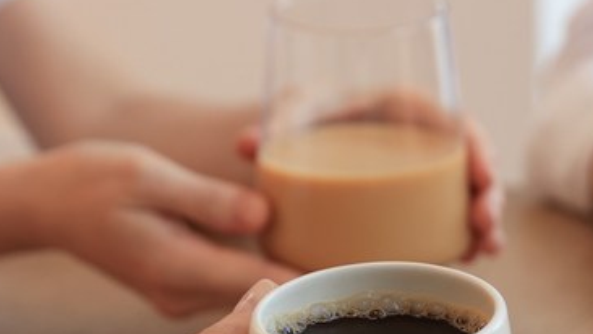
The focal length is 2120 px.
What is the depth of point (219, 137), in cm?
107.3
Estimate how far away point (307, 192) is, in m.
0.887
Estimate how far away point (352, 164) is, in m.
0.899
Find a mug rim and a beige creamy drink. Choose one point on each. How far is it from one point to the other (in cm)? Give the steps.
Mug rim: at (392, 268), depth ≈ 65.1 cm
Beige creamy drink: at (365, 195), depth ≈ 88.6 cm
Offset in the image plane ≈ 5.3 cm
Depth offset = 88.6 - 65.1 = 23.5 cm
Straight-line distance = √(offset in the image plane² + depth offset²) = √(5.3² + 23.5²) = 24.1 cm
